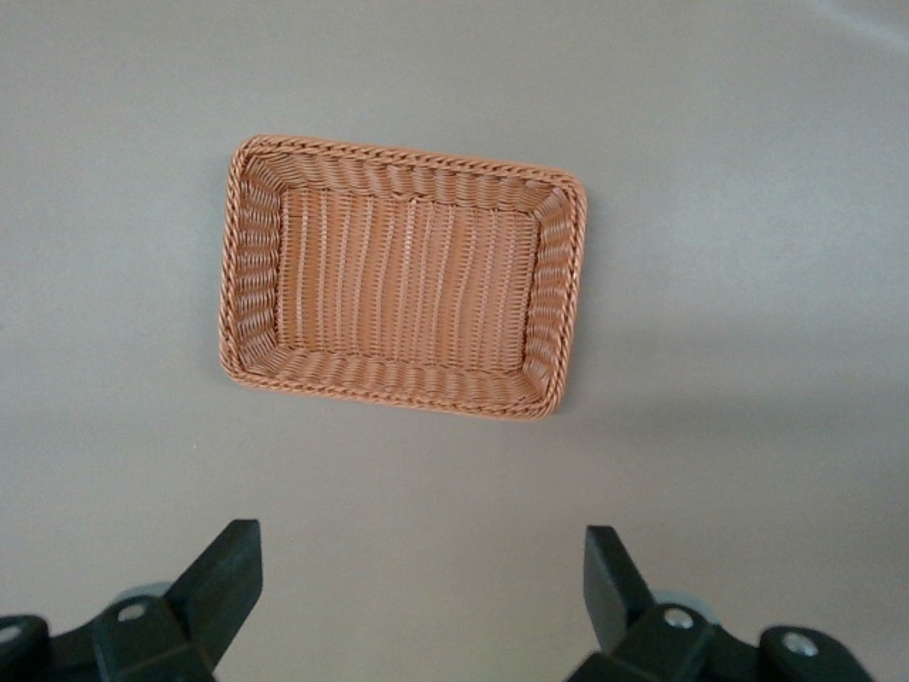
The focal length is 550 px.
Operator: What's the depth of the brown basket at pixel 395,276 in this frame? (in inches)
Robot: 23.2
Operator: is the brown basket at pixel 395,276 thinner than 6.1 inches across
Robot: no
